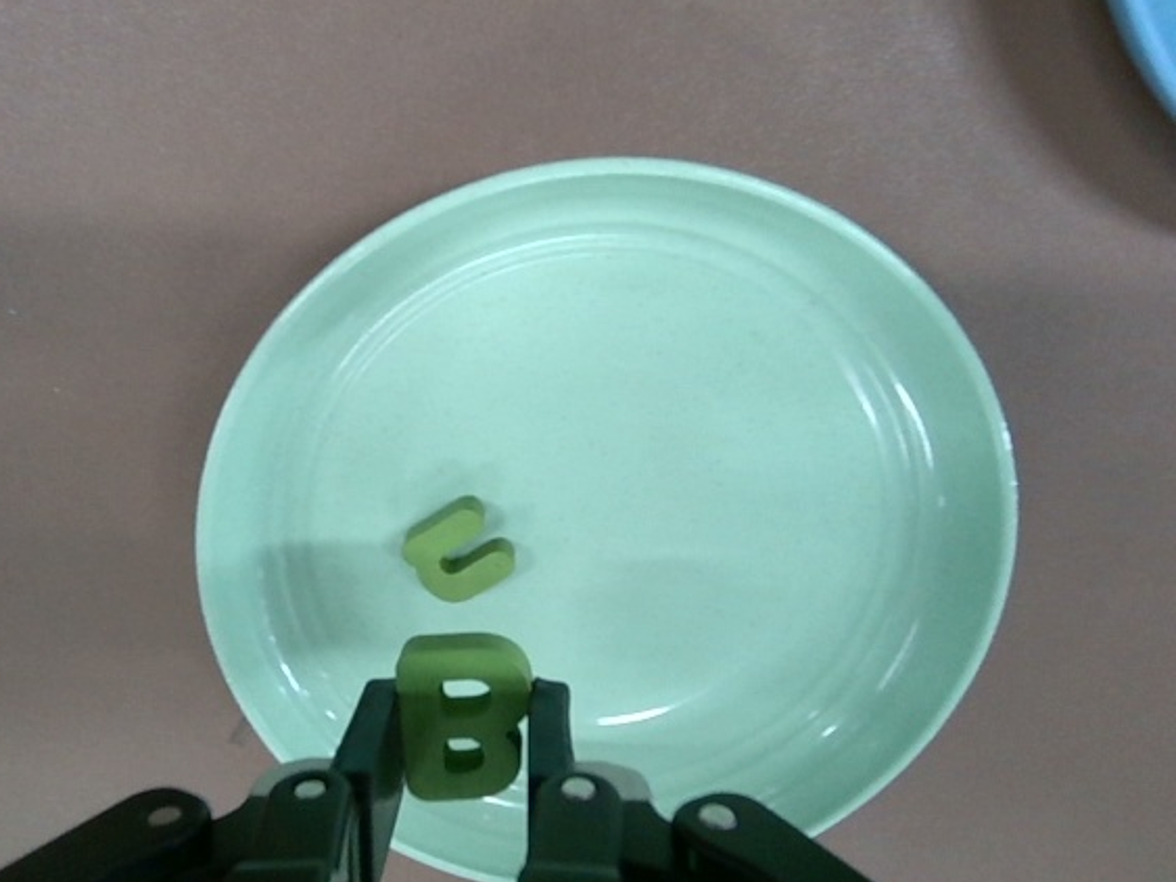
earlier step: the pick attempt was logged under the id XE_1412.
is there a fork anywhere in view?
no, there's no fork in view.
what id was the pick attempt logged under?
it was logged under XE_1412.
open gripper how much for the green letter seen at (452, 542) (mm)? Digits only.
21
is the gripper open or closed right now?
it's closed on something it's holding between its fingers.
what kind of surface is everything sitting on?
it's a plain brownish surface, like a tabletop.
